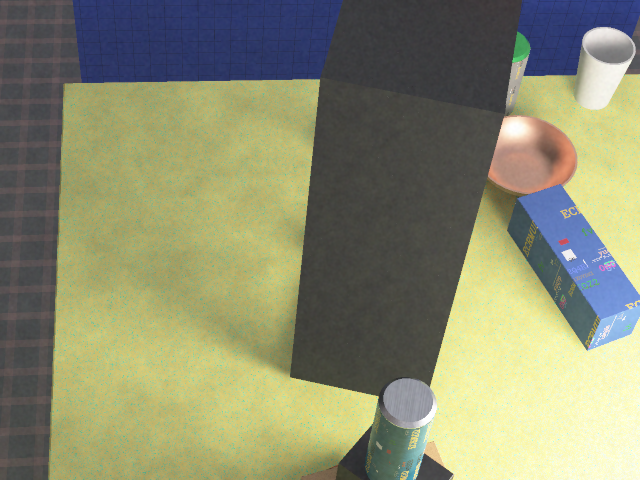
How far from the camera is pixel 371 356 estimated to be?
147.0 centimetres

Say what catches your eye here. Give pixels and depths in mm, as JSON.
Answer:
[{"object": "can", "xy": [400, 429], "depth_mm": 1140}, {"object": "box", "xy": [574, 267], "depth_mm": 1585}]

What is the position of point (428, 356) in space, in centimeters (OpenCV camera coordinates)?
(12.3, 13.2, 144.6)

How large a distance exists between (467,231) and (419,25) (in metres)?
0.211

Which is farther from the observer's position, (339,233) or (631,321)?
(631,321)

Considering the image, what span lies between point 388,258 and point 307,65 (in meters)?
1.064

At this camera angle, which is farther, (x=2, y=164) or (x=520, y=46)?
(x=2, y=164)

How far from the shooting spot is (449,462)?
1.490 meters

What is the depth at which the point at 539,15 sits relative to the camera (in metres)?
2.275

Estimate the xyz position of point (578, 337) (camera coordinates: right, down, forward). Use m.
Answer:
(0.324, 0.122, 1.606)

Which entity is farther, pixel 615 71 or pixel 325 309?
pixel 615 71

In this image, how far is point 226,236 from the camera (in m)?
1.664

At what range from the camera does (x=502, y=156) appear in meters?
1.776

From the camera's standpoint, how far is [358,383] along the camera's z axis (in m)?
1.522

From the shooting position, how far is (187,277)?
5.317 feet

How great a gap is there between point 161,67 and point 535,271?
0.918m

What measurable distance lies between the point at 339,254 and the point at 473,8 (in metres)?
0.293

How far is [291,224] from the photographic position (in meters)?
1.683
